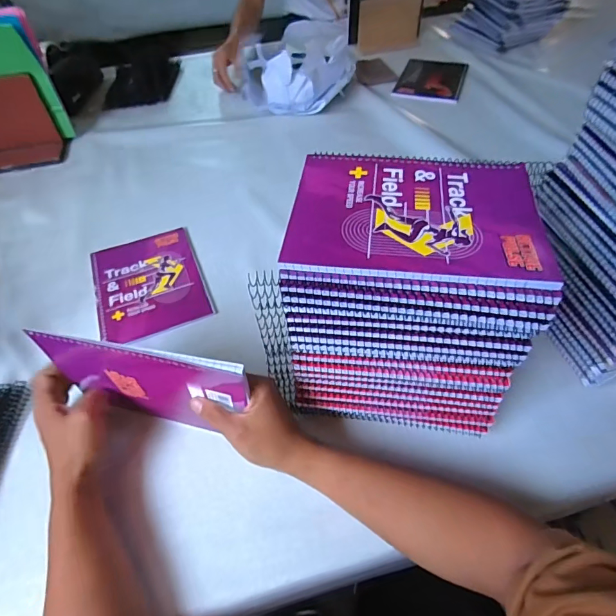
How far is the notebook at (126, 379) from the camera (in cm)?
39.3
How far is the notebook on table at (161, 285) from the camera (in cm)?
58.4
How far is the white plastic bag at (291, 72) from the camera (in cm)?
88.5
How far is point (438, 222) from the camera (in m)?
0.329
